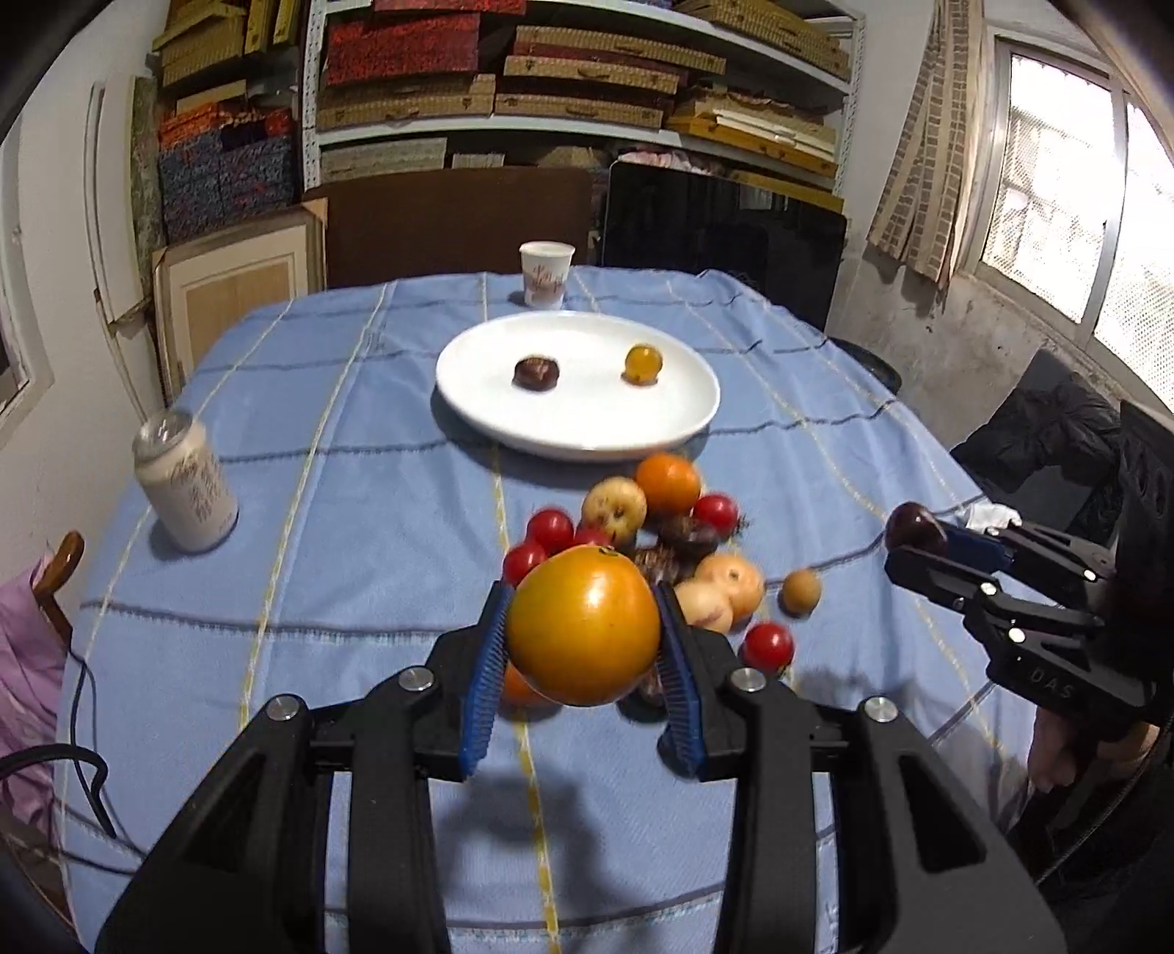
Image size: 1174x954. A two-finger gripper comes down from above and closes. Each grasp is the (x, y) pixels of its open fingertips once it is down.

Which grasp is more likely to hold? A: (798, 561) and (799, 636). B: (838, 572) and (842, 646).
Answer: A

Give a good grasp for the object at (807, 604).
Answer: [[770, 574], [825, 619]]

